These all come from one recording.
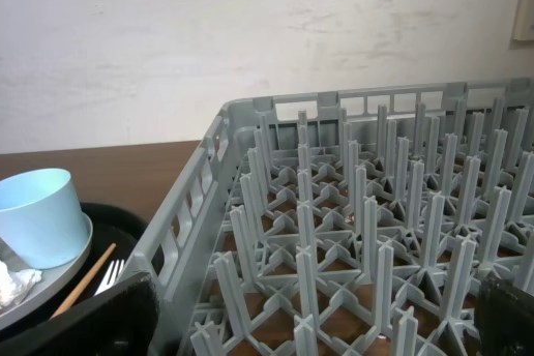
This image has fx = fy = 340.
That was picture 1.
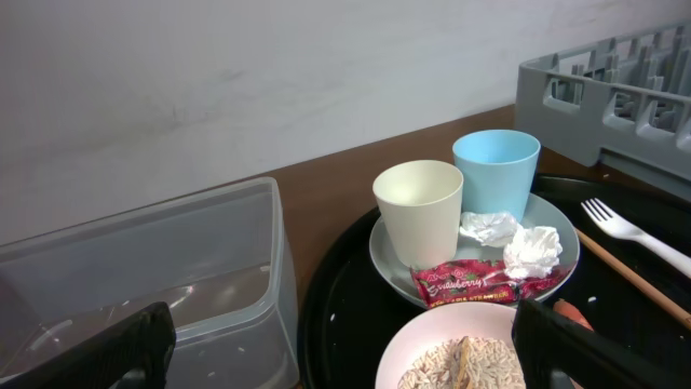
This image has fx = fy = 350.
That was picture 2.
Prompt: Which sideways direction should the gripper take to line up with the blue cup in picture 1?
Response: left

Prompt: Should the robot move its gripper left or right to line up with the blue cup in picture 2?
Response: right

